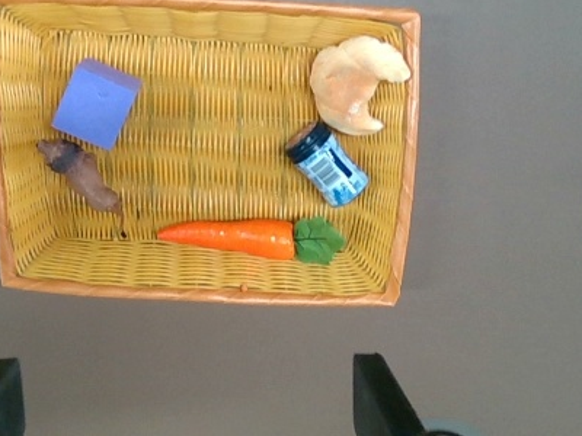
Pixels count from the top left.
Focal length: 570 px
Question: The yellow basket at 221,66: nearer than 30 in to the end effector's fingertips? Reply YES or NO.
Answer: YES

